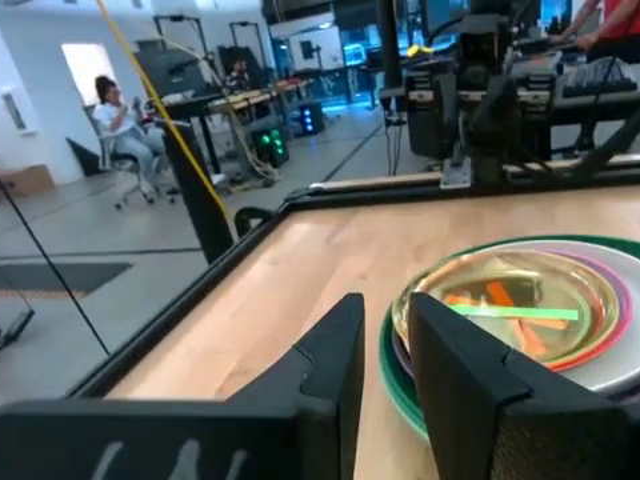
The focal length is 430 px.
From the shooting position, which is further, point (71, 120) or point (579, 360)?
point (71, 120)

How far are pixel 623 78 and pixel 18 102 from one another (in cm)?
638.8

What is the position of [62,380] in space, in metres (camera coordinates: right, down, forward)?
(-1.153, 0.631, 1.987)

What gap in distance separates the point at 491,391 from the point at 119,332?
2.454 metres

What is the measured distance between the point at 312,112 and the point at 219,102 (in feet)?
4.827

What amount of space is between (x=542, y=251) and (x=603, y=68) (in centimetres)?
99.9

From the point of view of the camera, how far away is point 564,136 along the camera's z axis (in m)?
1.031

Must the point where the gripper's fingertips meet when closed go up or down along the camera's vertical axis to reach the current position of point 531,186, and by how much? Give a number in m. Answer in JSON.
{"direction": "up", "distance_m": 0.109}

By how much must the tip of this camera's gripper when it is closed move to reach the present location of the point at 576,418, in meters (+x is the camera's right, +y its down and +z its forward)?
(0.007, -0.003, -0.070)

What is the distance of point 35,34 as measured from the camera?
17.787 ft

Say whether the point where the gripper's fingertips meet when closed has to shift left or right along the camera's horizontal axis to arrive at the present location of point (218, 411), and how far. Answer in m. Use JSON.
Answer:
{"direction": "left", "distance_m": 0.025}

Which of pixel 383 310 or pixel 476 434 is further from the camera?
pixel 383 310

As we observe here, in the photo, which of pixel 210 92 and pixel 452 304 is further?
pixel 210 92

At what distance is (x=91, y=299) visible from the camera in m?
2.685

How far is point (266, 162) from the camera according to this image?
4810mm

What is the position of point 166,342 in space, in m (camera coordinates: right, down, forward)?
(-0.173, 0.116, 0.498)

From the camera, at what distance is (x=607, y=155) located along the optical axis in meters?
0.652

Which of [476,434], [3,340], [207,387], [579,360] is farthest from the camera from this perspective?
[3,340]

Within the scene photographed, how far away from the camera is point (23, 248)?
154.90 inches

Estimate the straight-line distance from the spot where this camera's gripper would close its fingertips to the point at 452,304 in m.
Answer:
0.276

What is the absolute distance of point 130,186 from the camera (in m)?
5.098

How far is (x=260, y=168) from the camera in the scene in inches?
174.88

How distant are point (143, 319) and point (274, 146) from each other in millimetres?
2904

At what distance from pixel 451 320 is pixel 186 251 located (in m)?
3.204

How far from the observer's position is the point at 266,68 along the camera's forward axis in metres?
5.227

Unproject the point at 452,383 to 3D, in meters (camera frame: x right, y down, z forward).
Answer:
(0.023, 0.024, 0.071)

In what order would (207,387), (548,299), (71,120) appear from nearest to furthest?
(548,299) → (207,387) → (71,120)
